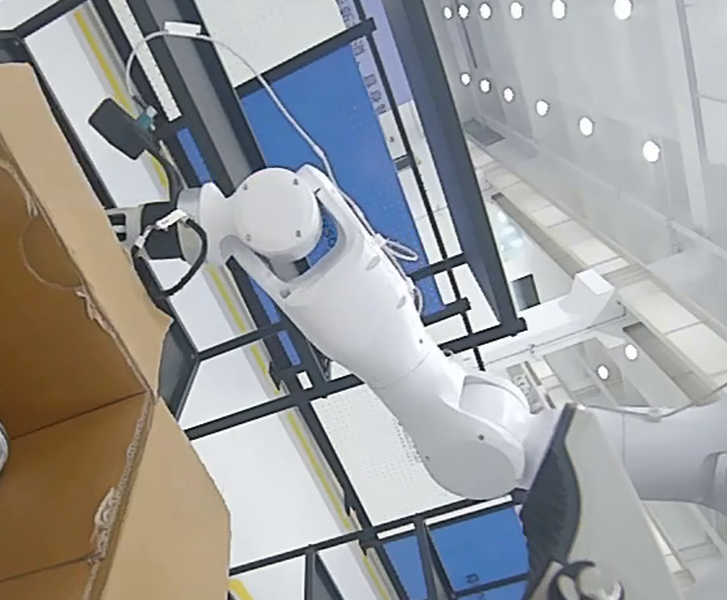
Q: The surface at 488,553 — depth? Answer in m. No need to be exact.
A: 3.5 m
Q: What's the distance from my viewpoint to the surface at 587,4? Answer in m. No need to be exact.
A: 5.9 m
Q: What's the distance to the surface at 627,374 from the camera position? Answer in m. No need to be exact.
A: 5.9 m
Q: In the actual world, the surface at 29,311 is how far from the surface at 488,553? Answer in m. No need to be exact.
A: 3.6 m
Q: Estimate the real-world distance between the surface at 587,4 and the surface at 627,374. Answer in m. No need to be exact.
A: 3.2 m
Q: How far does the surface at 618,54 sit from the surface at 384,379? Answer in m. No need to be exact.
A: 6.0 m
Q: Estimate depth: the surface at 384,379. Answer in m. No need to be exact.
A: 0.6 m
